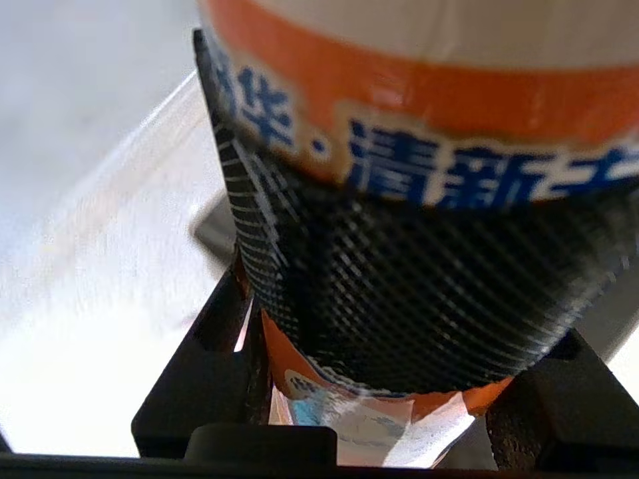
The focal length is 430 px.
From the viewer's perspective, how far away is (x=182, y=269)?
0.488 meters

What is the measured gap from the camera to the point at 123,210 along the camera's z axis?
52.6cm

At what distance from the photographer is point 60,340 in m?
0.493

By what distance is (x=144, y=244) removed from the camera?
19.99 inches

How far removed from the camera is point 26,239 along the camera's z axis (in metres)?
0.505

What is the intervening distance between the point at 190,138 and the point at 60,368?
0.302m

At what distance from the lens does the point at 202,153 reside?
53.0cm

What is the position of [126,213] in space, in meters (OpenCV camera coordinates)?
(-0.230, -0.031, 0.524)

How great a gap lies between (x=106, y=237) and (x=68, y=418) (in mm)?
202

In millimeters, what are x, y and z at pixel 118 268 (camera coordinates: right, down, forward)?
(-231, 34, 505)

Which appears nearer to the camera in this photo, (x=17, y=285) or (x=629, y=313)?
(x=629, y=313)

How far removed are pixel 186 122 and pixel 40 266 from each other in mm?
244

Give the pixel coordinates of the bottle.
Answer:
[470,119]

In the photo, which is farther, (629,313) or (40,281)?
(40,281)

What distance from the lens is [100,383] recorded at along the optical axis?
467mm

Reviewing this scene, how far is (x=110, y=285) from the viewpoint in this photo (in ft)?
1.645

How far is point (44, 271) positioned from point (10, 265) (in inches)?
1.37
